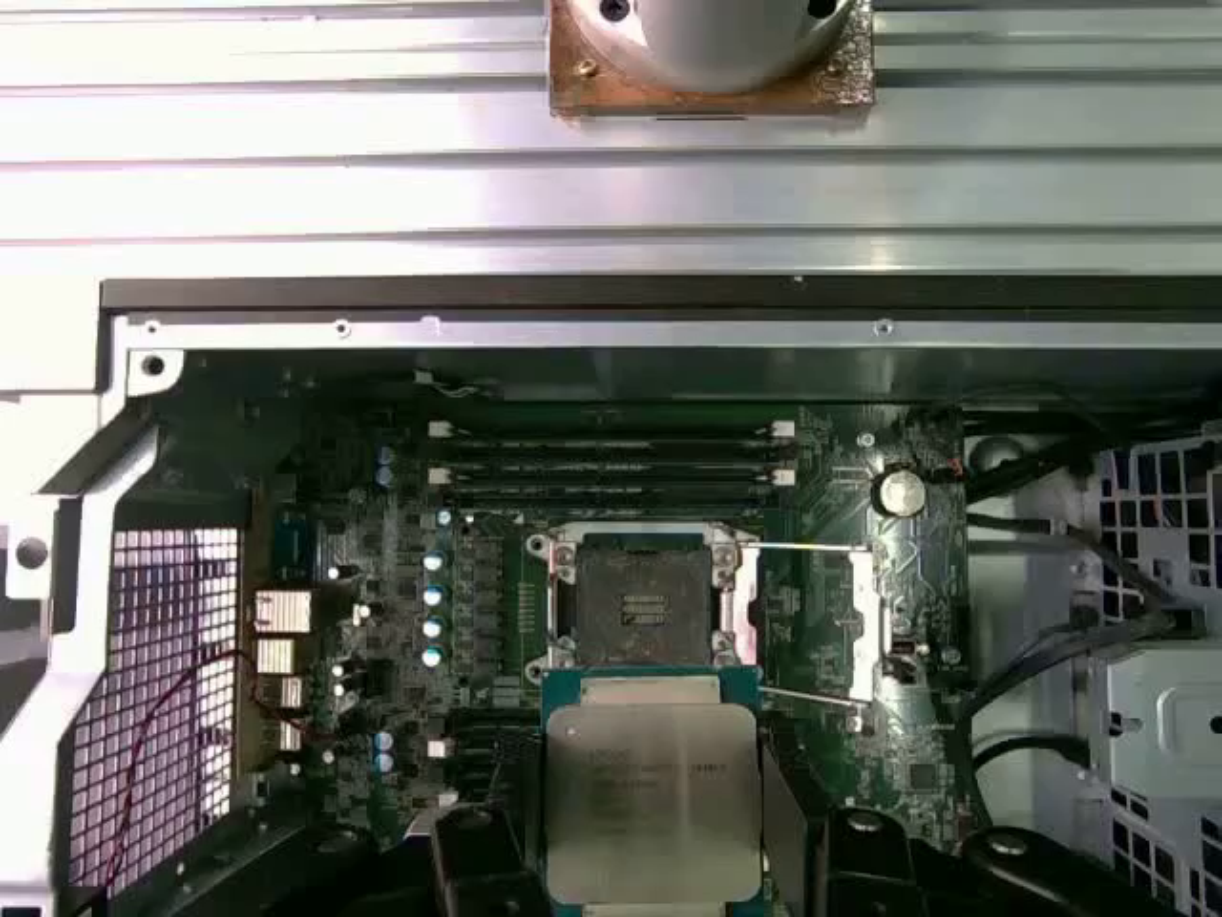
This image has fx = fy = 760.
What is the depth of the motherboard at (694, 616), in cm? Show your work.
Actual span ≈ 30.0 cm
Endpoints: (258, 614), (967, 618)
Apparent span = √((967 - 258)² + (618 - 614)²) = 709 px
Distance = focal length · actual span / apparent span = 760 · 30.0 / 709 = 32.2 cm
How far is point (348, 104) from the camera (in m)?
0.37
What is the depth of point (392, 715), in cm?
33.3
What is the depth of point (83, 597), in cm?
20.6
